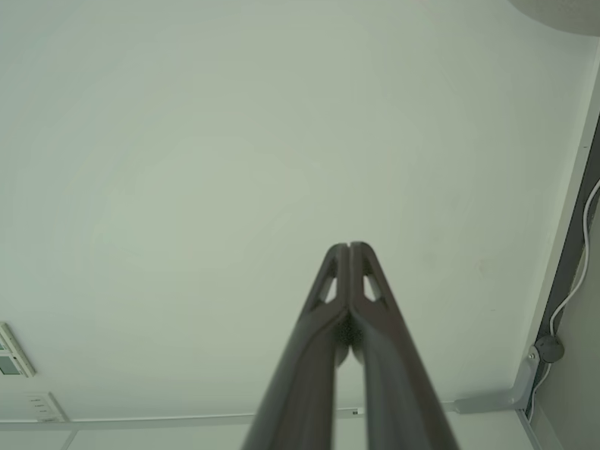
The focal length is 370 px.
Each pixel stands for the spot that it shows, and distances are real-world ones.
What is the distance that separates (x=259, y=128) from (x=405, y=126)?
23.2cm

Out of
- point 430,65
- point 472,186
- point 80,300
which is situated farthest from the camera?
point 80,300

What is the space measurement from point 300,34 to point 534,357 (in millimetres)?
790

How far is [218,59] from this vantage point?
1.813 feet

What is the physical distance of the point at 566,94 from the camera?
54.2 cm

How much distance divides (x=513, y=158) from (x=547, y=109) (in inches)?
3.50

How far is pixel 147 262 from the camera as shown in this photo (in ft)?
2.384

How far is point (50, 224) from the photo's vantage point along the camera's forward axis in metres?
0.695

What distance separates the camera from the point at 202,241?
701mm

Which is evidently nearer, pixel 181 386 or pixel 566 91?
pixel 566 91

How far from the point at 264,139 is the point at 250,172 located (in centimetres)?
6.2

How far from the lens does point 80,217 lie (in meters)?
0.687

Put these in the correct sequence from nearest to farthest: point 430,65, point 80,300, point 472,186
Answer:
point 430,65 < point 472,186 < point 80,300

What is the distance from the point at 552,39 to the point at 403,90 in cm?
22.7

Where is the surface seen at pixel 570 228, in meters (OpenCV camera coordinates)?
(0.497, 0.007, 0.641)

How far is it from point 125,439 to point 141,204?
0.601 meters

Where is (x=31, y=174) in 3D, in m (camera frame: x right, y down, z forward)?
(-0.440, -0.083, 0.652)

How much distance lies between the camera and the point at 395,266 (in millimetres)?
712

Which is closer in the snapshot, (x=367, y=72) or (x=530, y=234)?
(x=367, y=72)

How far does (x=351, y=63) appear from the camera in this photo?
0.545 meters

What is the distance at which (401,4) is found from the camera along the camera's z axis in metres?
0.503

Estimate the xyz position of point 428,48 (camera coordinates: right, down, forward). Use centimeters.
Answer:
(18.7, -25.8, 52.8)

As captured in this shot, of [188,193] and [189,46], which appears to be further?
[188,193]
